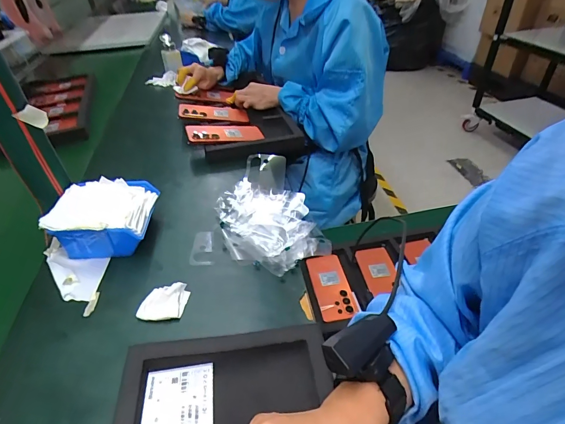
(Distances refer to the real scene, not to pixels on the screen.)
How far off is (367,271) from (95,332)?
21.33 inches

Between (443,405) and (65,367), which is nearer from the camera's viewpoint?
(443,405)

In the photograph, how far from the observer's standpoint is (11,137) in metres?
0.448

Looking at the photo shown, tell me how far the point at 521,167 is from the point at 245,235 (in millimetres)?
388

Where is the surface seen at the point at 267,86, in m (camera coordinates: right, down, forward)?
(-0.036, -0.297, 0.816)

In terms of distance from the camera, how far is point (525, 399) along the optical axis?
0.705 ft

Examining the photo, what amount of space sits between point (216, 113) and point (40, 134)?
397 mm

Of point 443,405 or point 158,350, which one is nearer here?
point 443,405

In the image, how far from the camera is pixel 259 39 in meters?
0.843

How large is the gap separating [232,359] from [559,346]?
300 millimetres

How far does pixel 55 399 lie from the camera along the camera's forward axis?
0.367 meters

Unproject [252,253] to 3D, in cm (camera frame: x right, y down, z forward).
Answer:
(-4.6, 6.3, 51.7)

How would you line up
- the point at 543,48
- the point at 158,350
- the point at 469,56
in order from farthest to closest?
the point at 469,56 > the point at 543,48 > the point at 158,350

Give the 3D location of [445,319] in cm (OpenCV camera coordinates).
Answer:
(15.8, 10.4, 33.3)

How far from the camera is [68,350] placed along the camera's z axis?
0.406 meters

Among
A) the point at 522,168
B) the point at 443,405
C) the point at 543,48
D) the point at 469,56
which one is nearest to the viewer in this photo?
the point at 522,168

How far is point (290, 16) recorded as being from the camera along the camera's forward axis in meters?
0.649

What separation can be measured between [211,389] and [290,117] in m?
0.613

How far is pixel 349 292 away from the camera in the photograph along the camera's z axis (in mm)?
723

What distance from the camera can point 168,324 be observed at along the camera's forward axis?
43.5 centimetres

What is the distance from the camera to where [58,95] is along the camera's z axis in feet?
2.901

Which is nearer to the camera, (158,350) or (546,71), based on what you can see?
(158,350)

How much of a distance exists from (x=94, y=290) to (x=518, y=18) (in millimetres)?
1842
